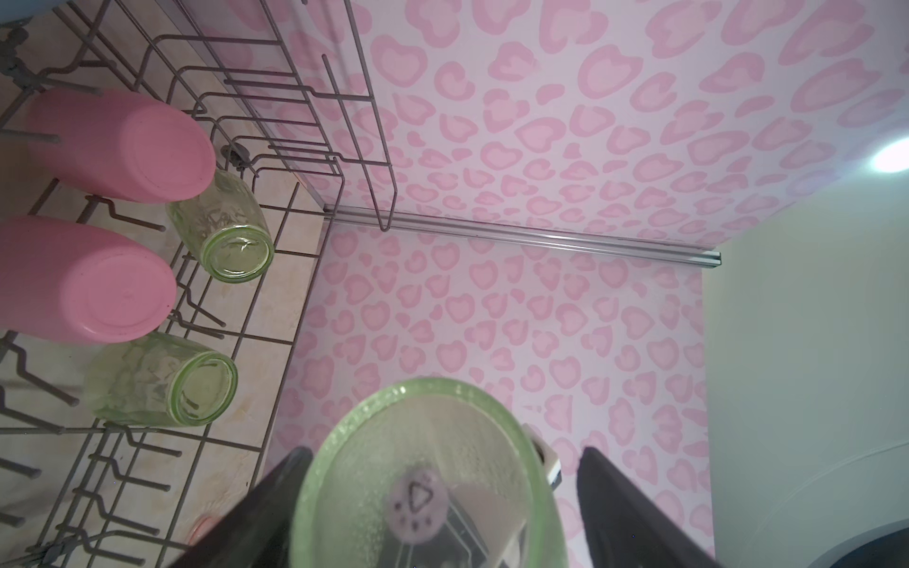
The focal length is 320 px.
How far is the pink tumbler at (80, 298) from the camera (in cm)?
18.3
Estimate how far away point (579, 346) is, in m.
0.746
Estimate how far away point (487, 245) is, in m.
0.806
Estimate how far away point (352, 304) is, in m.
0.784
